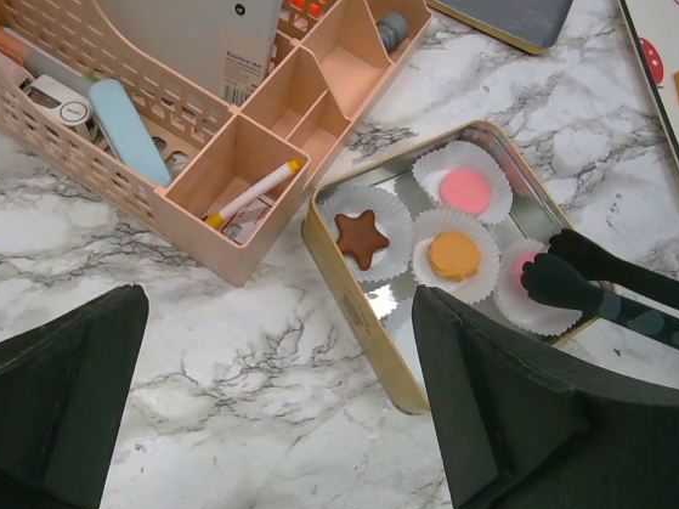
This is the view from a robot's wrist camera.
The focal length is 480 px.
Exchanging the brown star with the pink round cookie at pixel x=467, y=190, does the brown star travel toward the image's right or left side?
Right.
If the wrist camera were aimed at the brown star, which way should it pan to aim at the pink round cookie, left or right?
Right.
